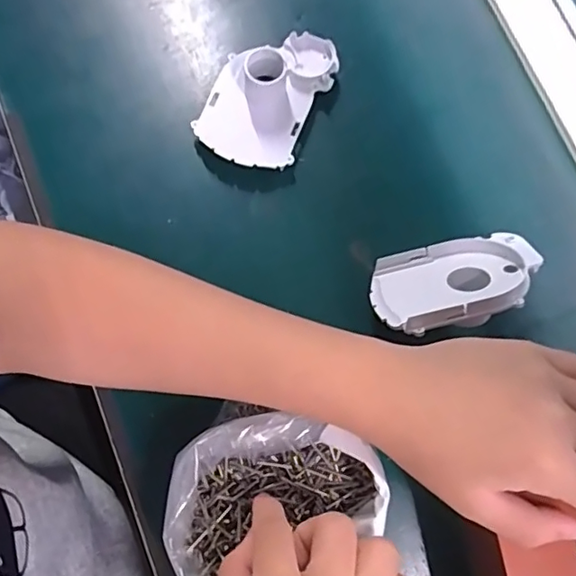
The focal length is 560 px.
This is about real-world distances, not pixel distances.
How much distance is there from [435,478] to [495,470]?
0.03 metres

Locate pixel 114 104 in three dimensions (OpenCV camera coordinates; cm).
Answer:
(-12.0, -12.4, 39.0)

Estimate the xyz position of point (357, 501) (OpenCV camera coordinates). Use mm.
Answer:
(37, 114, 287)

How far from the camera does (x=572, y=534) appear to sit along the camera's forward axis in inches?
9.69

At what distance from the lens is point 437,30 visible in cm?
42.1

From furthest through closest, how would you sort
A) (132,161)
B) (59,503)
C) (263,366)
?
(132,161) → (59,503) → (263,366)

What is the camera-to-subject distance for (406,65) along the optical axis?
415 mm

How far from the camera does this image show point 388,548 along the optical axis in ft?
0.79

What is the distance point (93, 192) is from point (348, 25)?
8.42 inches

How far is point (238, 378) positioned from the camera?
10.52 inches

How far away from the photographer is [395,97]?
409mm

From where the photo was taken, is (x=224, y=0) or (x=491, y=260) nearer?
(x=491, y=260)

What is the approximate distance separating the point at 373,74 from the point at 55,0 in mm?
231

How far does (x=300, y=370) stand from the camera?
25.7 centimetres

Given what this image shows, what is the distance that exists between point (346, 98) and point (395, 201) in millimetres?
79

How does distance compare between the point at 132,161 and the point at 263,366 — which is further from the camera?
the point at 132,161

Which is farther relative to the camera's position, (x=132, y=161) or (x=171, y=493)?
(x=132, y=161)

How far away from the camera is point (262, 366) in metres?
0.26

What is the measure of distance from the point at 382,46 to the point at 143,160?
18.6cm

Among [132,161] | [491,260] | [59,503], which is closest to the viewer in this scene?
[59,503]

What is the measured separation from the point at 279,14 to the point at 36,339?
0.29 m

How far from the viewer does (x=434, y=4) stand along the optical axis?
42.5 cm

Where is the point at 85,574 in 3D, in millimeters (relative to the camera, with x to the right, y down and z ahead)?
(-114, 161, 290)
